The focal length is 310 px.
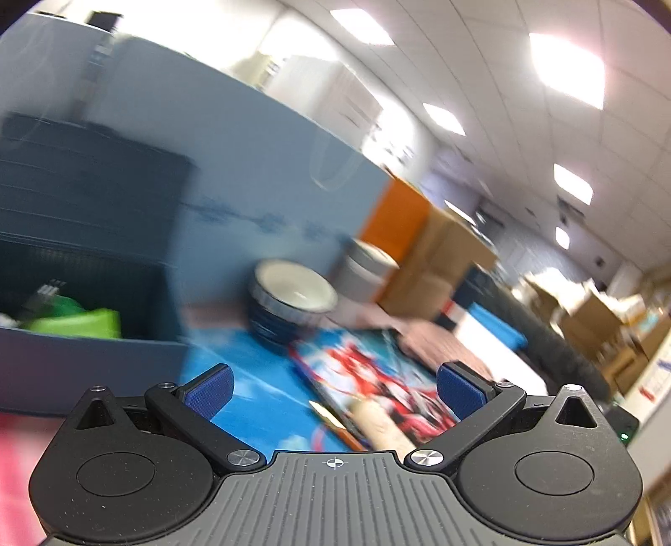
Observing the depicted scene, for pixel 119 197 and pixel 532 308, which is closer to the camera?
pixel 119 197

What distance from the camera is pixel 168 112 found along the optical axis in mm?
211

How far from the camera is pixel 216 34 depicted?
2419 millimetres

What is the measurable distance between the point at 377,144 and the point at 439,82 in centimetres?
185.0

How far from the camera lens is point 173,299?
0.23 m

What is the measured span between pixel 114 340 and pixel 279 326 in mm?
229

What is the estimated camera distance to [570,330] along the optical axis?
1465 millimetres

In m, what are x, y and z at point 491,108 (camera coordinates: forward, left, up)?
(2.905, -1.826, 2.134)

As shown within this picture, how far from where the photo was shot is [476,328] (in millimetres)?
1169

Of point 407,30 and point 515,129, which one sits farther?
point 515,129

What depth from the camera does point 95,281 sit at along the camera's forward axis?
0.22 m

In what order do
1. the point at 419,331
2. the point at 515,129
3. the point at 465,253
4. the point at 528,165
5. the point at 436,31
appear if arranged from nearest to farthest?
the point at 419,331 → the point at 465,253 → the point at 436,31 → the point at 515,129 → the point at 528,165

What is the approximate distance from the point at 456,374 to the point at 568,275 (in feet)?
22.30

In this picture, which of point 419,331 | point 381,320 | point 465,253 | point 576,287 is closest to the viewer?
point 419,331

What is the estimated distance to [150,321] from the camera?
272 millimetres

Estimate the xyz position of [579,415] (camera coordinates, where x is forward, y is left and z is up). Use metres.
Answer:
(0.071, -0.077, -0.039)

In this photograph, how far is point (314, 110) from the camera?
33.5 cm

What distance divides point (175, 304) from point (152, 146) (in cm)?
13.5

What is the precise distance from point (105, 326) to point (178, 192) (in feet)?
0.43

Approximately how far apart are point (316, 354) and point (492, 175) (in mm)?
6116

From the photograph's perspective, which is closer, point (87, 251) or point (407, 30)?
point (87, 251)

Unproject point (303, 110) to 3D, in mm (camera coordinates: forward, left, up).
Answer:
(334, 39, 218)

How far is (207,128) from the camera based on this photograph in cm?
24.8
